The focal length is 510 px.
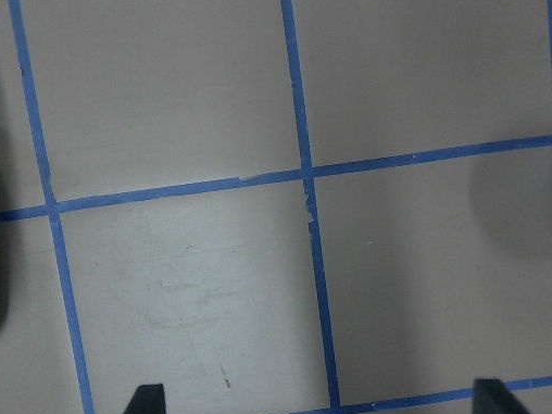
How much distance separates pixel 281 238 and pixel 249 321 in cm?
8.8

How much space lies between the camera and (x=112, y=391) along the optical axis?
19.81 inches

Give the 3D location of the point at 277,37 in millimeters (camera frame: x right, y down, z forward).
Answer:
(1, -150, 451)

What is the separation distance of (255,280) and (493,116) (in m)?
0.27

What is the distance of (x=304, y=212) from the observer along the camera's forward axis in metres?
0.48

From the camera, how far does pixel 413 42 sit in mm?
453

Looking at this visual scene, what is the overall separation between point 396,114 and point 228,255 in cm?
20.3

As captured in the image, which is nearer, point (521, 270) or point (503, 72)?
point (503, 72)

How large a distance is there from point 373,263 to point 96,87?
0.30m

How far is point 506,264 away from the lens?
489mm

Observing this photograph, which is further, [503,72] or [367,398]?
[367,398]

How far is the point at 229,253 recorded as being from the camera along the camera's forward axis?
1.585 feet

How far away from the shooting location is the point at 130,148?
1.529ft

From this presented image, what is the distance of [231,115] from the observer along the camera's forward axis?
0.46 metres

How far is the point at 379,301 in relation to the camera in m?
0.49

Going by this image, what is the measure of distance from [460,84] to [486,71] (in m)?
0.03

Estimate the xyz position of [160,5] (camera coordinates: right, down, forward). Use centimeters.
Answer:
(-10.1, -17.6, 44.5)

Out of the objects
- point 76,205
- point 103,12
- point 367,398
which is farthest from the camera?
point 367,398

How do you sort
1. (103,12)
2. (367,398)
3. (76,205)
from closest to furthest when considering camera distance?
(103,12)
(76,205)
(367,398)

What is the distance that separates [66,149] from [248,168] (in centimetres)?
16.6

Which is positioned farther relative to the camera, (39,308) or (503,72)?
(39,308)

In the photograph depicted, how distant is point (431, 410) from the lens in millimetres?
511

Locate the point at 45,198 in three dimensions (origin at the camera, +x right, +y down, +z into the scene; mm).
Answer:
(-213, -8, 473)
